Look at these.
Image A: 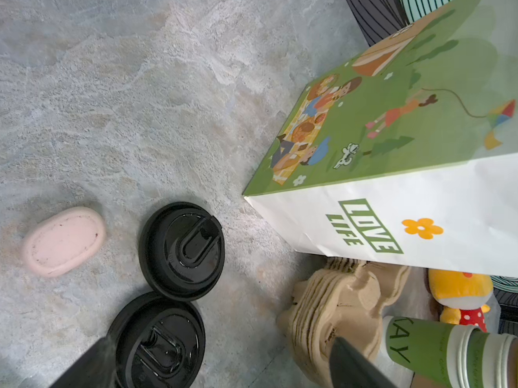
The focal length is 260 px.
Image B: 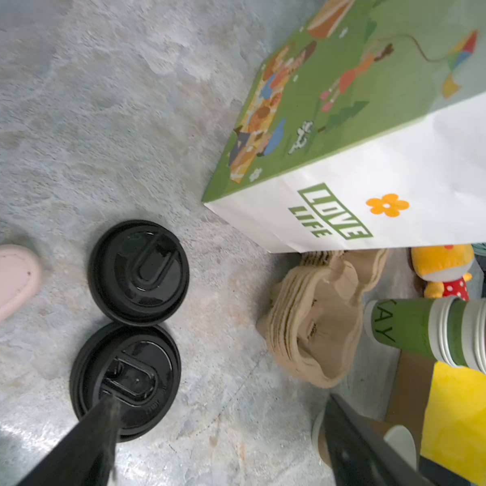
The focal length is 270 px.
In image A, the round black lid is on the left.
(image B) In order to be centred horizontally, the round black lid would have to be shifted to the right.
